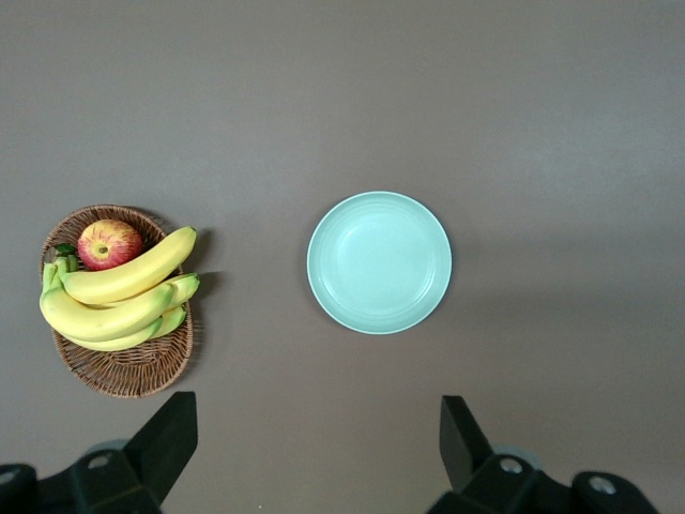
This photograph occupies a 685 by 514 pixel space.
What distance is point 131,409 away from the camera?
2.088 ft

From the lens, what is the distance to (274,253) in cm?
59.7

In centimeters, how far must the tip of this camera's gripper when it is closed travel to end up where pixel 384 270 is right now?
43.3

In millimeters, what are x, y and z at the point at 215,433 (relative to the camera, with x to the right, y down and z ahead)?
(-201, 265, 637)

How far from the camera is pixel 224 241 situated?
0.596m

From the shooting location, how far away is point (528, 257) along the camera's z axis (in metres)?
0.585

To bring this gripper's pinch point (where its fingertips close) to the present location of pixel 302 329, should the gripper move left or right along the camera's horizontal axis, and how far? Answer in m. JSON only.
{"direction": "left", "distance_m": 0.054}

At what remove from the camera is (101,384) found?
1.976 ft

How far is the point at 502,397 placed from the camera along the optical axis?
2.013 feet

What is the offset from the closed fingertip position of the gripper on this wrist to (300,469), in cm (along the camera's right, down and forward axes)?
(-6.1, 26.0, 47.6)

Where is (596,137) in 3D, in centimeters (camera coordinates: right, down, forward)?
(34.2, -16.9, 56.1)

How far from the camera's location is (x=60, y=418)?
0.642 m

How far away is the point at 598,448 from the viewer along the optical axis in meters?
0.619

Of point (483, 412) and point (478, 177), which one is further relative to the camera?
point (483, 412)

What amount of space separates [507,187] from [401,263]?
180mm

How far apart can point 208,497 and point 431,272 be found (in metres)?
0.499

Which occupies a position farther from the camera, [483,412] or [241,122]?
[483,412]

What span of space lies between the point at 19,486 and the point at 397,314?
519 millimetres

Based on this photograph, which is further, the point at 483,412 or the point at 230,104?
the point at 483,412

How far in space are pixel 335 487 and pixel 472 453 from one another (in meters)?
0.609

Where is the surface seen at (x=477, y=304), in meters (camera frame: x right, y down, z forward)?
(0.190, 0.062, 0.597)

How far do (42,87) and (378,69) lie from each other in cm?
46.8

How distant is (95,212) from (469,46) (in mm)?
554

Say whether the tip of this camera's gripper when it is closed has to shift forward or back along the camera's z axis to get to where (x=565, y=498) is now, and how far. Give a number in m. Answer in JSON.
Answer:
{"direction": "back", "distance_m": 0.065}

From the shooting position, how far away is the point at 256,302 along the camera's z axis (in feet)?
1.992
